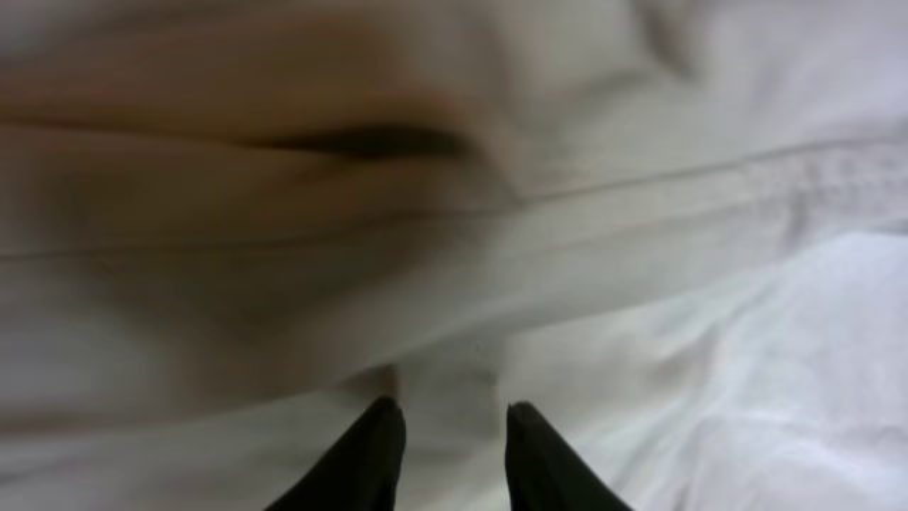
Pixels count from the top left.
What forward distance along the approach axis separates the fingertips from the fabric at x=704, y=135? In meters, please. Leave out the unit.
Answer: 0.054
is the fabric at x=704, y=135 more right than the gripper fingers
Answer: yes
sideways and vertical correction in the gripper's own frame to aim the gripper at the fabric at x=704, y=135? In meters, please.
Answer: 0.067 right / 0.047 up
